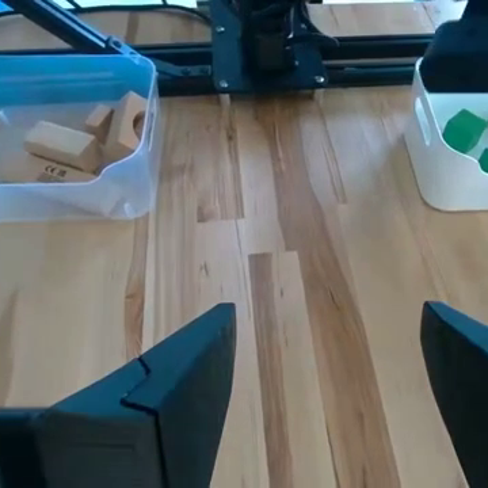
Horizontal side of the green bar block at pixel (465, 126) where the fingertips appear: left
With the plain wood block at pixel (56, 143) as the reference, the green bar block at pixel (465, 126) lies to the right in the picture.
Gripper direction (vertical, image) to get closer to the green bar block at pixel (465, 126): up.
